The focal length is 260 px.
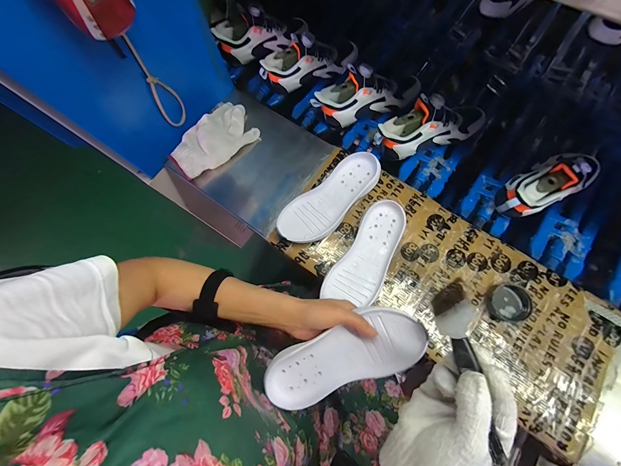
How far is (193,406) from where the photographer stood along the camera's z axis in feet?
0.67

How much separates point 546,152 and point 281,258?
3.072 feet

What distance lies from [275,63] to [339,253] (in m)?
0.43

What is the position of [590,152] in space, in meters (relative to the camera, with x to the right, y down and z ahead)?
(0.564, -0.162, 0.533)

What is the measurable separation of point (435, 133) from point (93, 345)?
57.8cm

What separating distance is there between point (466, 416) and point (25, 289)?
0.35 meters

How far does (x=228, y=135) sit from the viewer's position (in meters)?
0.55

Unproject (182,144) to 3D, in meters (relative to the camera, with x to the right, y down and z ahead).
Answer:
(-0.256, -0.178, 0.528)

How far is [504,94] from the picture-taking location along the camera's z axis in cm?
63.8

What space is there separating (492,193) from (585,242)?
181 millimetres

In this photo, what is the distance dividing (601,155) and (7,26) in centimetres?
98.0

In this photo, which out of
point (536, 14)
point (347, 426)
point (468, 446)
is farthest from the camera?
point (536, 14)

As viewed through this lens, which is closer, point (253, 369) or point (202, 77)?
point (253, 369)

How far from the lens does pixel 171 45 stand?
457mm

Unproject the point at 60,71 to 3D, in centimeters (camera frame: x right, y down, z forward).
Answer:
(-40.6, -26.2, 42.9)

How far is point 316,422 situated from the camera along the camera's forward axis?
1.450 ft

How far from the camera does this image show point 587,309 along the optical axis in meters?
0.43

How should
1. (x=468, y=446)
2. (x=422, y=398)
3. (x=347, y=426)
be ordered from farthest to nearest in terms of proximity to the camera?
(x=347, y=426) → (x=422, y=398) → (x=468, y=446)

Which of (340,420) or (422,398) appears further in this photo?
(340,420)

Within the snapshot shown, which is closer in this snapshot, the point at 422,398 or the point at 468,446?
the point at 468,446

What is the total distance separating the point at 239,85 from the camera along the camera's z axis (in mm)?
682

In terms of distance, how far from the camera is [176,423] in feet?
0.62

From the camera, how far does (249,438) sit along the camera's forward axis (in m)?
0.22
